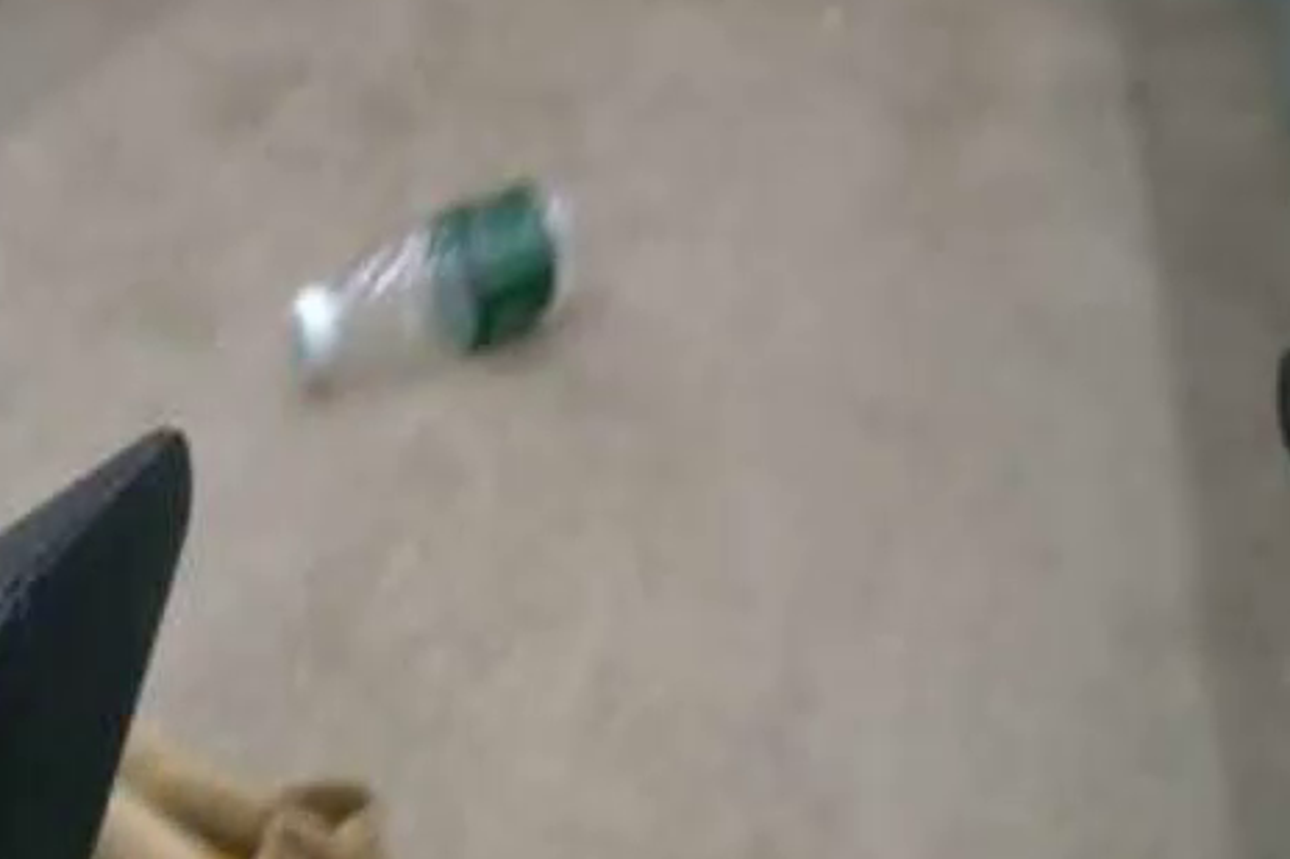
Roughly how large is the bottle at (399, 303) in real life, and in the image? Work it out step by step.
Real span ≈ 15.8 cm
Edges: (292, 341), (570, 244)
Span in pixels = sqrt((570 - 292)^2 + (341 - 244)^2) = 294 px
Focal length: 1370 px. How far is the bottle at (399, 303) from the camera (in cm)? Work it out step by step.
Distance from the camera = focal length * real span / span in pixels = 1370 * 15.8 / 294 = 73.6 cm
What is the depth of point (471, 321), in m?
0.756
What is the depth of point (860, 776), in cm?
55.0
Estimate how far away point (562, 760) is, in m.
0.544
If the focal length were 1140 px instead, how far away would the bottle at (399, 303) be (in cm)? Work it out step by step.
Distance from the camera = focal length * real span / span in pixels = 1140 * 15.8 / 294 = 61.3 cm
